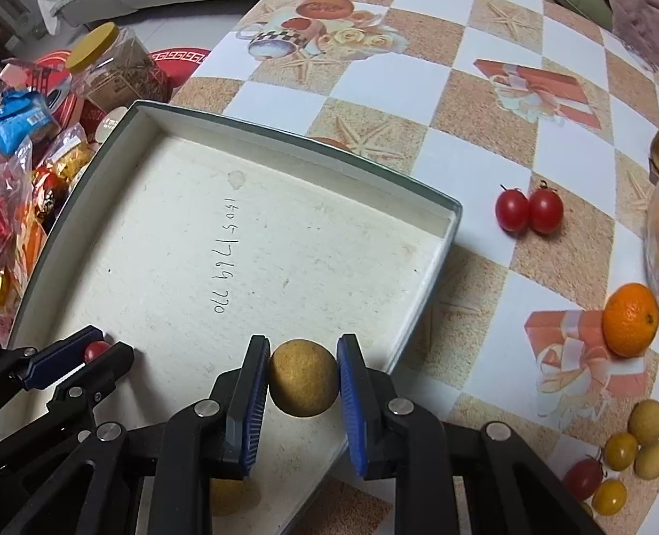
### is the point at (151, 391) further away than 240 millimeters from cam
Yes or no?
No.

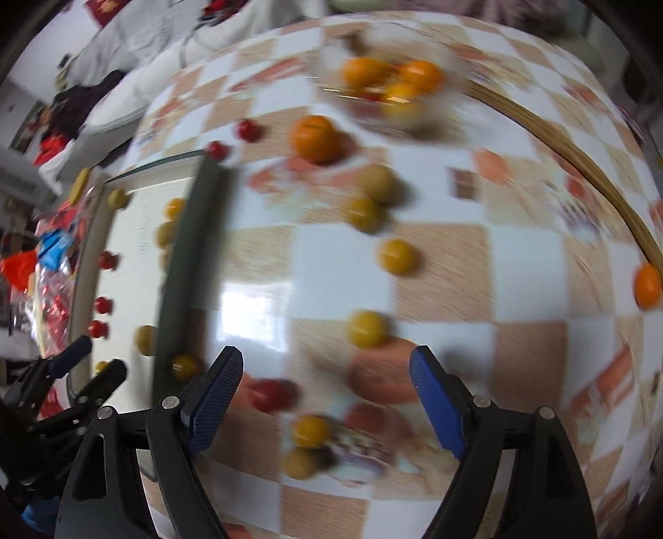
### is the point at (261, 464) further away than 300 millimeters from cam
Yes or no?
No.

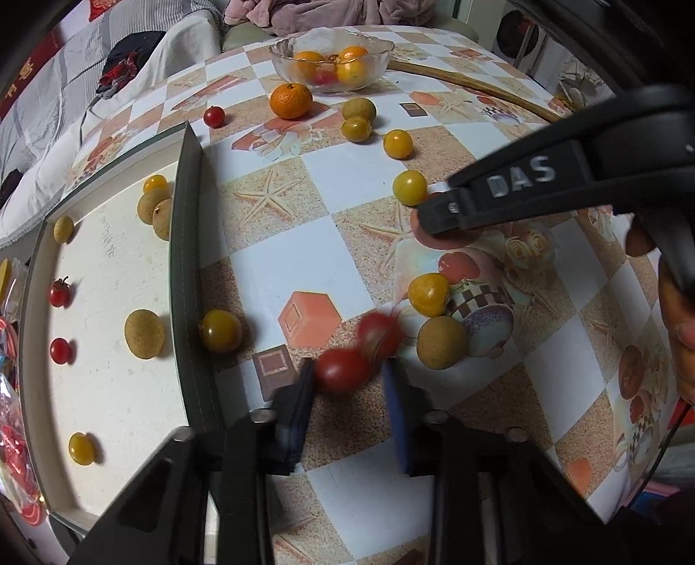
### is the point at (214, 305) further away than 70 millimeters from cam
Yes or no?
Yes.

